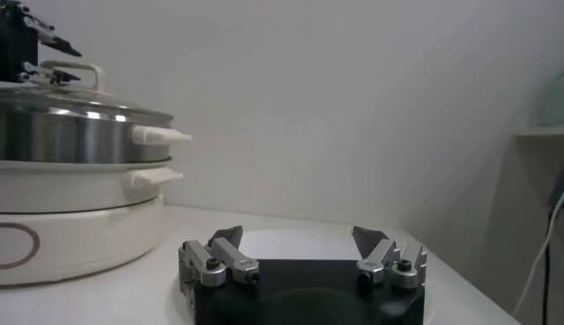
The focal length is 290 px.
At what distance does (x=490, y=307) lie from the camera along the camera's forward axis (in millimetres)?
404

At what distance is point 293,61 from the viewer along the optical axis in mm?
723

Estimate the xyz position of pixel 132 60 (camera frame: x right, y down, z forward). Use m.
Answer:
(-0.387, -0.267, 0.736)

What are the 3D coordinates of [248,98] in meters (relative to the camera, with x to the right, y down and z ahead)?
(-0.091, -0.169, 0.735)

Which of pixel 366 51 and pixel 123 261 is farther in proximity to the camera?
pixel 366 51

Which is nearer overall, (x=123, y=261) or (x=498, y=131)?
(x=123, y=261)

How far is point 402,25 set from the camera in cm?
70.8

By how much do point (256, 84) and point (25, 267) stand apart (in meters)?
0.560

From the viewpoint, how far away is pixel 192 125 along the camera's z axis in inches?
29.30

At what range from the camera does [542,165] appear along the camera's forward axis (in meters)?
0.737

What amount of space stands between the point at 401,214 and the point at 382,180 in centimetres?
10.4

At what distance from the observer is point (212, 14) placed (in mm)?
719

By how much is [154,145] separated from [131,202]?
0.085m

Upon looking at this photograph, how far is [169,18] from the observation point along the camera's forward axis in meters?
0.723

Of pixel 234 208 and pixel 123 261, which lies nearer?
pixel 123 261

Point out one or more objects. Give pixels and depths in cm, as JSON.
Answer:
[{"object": "steamer", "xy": [80, 133], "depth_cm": 33.0}]

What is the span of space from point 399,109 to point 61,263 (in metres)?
0.718

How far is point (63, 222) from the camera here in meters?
0.330
